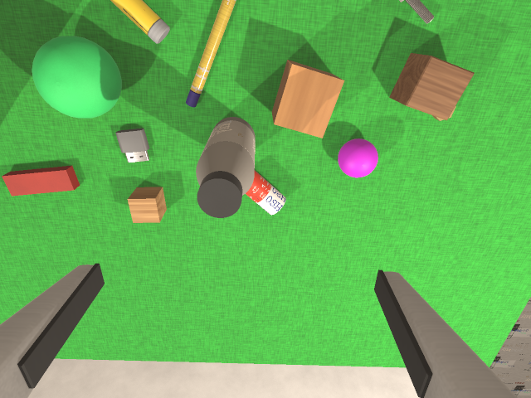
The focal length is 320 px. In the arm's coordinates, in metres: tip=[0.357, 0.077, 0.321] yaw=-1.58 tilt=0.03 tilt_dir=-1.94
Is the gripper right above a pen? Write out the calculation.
Pen: at (210, 51)
Where the gripper would land: (251, 123)
Error right in the image ≈ -0.037 m
Error up in the image ≈ 0.067 m
Image right, in the arm's axes = (cos(yaw), sin(yaw)) = (cos(-1.58), sin(-1.58)) = (-0.009, -1.000)
Image up, in the arm's axes = (-sin(yaw), cos(yaw)) = (1.000, -0.009)
Move = error right × image right + error up × image up = -0.037 × (-0.009, -1.000) + 0.067 × (1.000, -0.009) = (0.067, 0.036) m
Goal = tip + move = (0.357, 0.077) + (0.067, 0.036) = (0.424, 0.113) m
Distance to move = √(0.067² + 0.036²) = 0.076 m
Lined up (within 0.02 m)? 0.076 ≥ 0.02, so no
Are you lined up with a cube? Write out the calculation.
Cube: at (147, 205)
Where the gripper would land: (251, 123)
Error right in the image ≈ -0.110 m
Error up in the image ≈ -0.081 m
Image right, in the arm's axes = (cos(yaw), sin(yaw)) = (cos(-1.58), sin(-1.58)) = (-0.009, -1.000)
Image up, in the arm's axes = (-sin(yaw), cos(yaw)) = (1.000, -0.009)
Move = error right × image right + error up × image up = -0.110 × (-0.009, -1.000) + (-0.081) × (1.000, -0.009) = (-0.080, 0.111) m
Goal = tip + move = (0.357, 0.077) + (-0.080, 0.111) = (0.277, 0.188) m
Distance to move = √((-0.080)² + 0.111²) = 0.137 m
Lined up (within 0.02 m)? 0.137 ≥ 0.02, so no
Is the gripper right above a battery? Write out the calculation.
Battery: at (265, 195)
Where the gripper would land: (251, 123)
Error right in the image ≈ 0.016 m
Error up in the image ≈ -0.071 m
Image right, in the arm's axes = (cos(yaw), sin(yaw)) = (cos(-1.58), sin(-1.58)) = (-0.009, -1.000)
Image up, in the arm's axes = (-sin(yaw), cos(yaw)) = (1.000, -0.009)
Move = error right × image right + error up × image up = 0.016 × (-0.009, -1.000) + (-0.071) × (1.000, -0.009) = (-0.071, -0.015) m
Goal = tip + move = (0.357, 0.077) + (-0.071, -0.015) = (0.286, 0.062) m
Distance to move = √((-0.071)² + (-0.015)²) = 0.073 m
Lined up (within 0.02 m)? 0.073 ≥ 0.02, so no
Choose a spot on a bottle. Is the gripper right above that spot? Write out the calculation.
Bottle: at (226, 167)
Where the gripper would land: (251, 123)
Error right in the image ≈ -0.016 m
Error up in the image ≈ -0.002 m
Image right, in the arm's axes = (cos(yaw), sin(yaw)) = (cos(-1.58), sin(-1.58)) = (-0.009, -1.000)
Image up, in the arm's axes = (-sin(yaw), cos(yaw)) = (1.000, -0.009)
Move = error right × image right + error up × image up = -0.016 × (-0.009, -1.000) + (-0.002) × (1.000, -0.009) = (-0.002, 0.016) m
Goal = tip + move = (0.357, 0.077) + (-0.002, 0.016) = (0.355, 0.093) m
Distance to move = √((-0.002)² + 0.016²) = 0.016 m
Lined up (within 0.02 m)? 0.016 < 0.02, so yes
